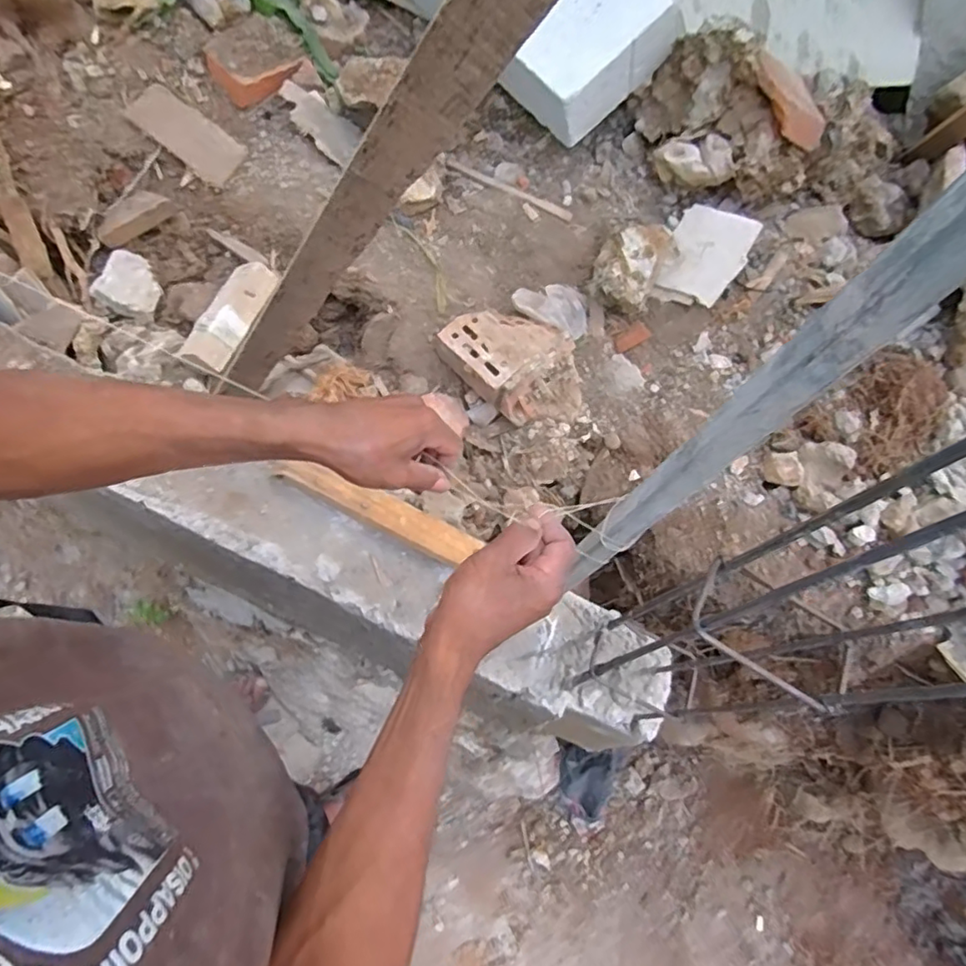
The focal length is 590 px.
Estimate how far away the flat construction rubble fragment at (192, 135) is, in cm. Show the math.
Endpoints: (139, 97), (234, 173)
True size ≈ 17.7 cm
Size in the image = sqrt((234 - 139)^2 + (173 - 97)^2) = 122 px
Depth = focal length * true size / size in the image = 590 * 17.7 / 122 = 85.6 cm
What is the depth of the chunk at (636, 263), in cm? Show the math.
Endpoints: (658, 224), (619, 311)
True size ≈ 14.3 cm
Size in the image = sqrt((658 - 619)^2 + (311 - 224)^2) = 95 px
Depth = focal length * true size / size in the image = 590 * 14.3 / 95 = 88.8 cm
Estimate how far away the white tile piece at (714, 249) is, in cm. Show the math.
Endpoints: (725, 211), (689, 304)
True size ≈ 14.8 cm
Size in the image = sqrt((725 - 689)^2 + (304 - 211)^2) = 100 px
Depth = focal length * true size / size in the image = 590 * 14.8 / 100 = 87.3 cm
